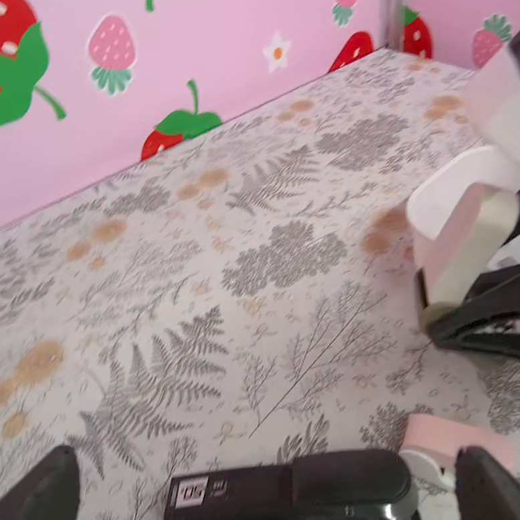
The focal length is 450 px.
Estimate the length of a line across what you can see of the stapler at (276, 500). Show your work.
Physical size ≈ 14.3 cm
Edges: (167, 496), (416, 506)
Size in the image = sqrt((416 - 167)^2 + (506 - 496)^2) = 249 px
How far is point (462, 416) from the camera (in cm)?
31.7
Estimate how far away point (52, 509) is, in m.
0.082
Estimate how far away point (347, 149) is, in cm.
60.9
